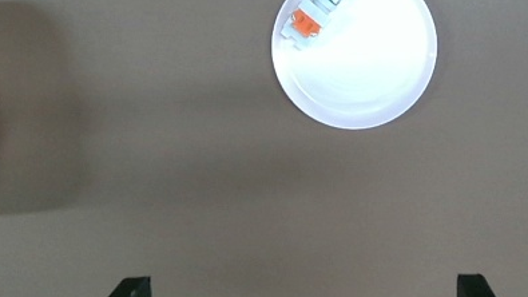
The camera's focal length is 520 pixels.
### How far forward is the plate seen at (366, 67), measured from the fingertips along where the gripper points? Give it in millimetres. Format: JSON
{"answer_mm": 439}

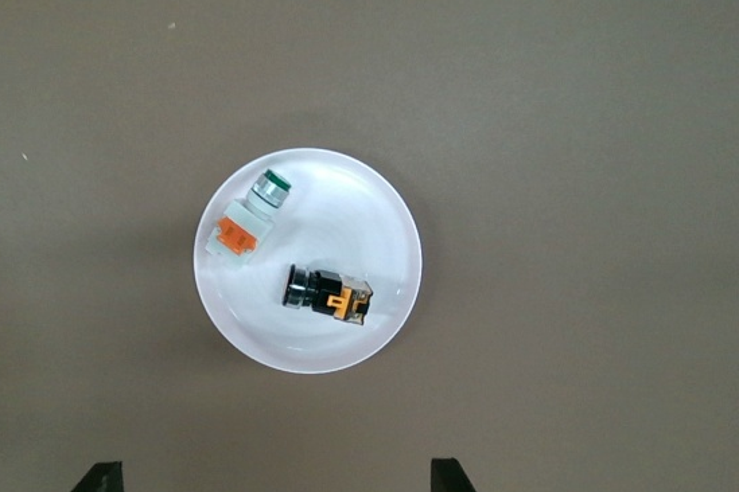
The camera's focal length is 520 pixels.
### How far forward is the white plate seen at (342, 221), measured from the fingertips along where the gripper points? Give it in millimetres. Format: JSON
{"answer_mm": 272}

